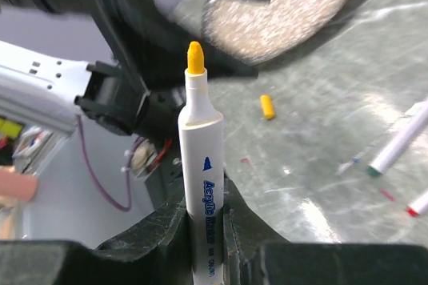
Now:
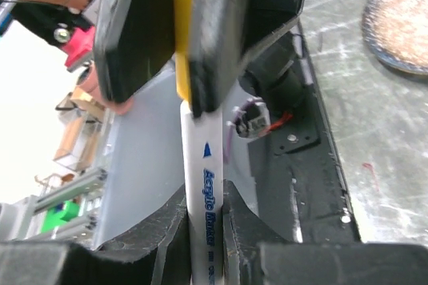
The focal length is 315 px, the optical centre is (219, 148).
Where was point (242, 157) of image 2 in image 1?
[143, 197]
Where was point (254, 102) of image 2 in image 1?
[139, 142]
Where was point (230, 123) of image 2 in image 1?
[124, 169]
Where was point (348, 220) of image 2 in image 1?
hidden
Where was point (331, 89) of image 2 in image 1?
hidden
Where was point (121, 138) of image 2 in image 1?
[34, 224]
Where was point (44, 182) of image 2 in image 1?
out of view
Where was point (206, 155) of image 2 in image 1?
moved
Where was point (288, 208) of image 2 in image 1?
hidden
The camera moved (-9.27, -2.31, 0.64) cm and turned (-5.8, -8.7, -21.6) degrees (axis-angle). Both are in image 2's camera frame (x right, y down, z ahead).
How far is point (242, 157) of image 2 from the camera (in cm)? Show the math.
In image 1: (143, 197)
Lens distortion: small
With the camera's turn undone = (143, 197) rotated by (5.8, 8.7, 21.6) degrees = (185, 143)
Disparity in x = 185 - 242 = -57 px
Pixels from centre = 185 - 219 = -34 px
Depth = (focal length * move right - pixels from centre * move ahead) / disparity = (315 * (-9.27) - (-34) * 0.64) / (-57) = (-2920.05 - (-21.76)) / (-57) = -2898.29 / (-57) = 50.8 cm
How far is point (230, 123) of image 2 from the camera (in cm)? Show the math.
In image 1: (124, 169)
Lens distortion: small
With the camera's turn undone = (124, 169) rotated by (5.8, 8.7, 21.6) degrees = (178, 111)
Disparity in x = 178 - 230 = -52 px
Pixels from centre = 178 - 219 = -41 px
Depth = (focal length * move right - pixels from centre * move ahead) / disparity = (315 * (-9.27) - (-41) * 0.64) / (-52) = (-2920.05 - (-26.24)) / (-52) = -2893.81 / (-52) = 55.7 cm
